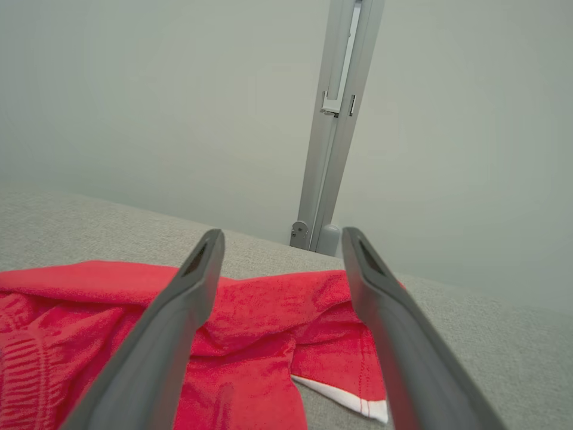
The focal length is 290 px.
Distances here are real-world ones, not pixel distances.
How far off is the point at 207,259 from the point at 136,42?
2.029 feet

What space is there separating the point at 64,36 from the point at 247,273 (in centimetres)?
65.4

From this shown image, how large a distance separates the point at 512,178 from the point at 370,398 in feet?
1.566

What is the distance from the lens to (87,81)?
599mm

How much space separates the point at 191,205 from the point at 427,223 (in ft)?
1.667

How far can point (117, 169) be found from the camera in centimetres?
69.3

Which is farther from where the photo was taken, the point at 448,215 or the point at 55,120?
the point at 55,120

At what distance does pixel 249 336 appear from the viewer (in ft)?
0.566

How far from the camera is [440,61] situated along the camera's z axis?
45.0 cm

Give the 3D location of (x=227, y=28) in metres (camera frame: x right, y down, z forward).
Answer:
(-0.100, -0.318, 0.491)

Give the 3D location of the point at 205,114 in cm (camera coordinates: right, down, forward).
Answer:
(-16.0, -19.9, 57.4)

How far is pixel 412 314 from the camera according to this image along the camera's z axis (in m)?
0.073

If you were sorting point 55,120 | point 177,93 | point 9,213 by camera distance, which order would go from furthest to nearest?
point 55,120 > point 177,93 > point 9,213

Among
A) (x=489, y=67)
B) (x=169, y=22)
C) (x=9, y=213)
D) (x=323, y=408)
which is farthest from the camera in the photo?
(x=169, y=22)

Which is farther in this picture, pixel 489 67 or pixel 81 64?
pixel 81 64

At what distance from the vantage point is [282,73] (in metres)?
0.506

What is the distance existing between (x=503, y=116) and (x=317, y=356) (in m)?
0.474

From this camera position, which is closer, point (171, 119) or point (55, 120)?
point (171, 119)

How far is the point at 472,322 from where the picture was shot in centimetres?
28.8

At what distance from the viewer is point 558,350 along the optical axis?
272 mm

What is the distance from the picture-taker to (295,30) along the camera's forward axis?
18.54 inches

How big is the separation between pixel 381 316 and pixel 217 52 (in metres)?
0.559

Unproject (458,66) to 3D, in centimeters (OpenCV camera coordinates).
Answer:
(25.9, -22.4, 44.7)
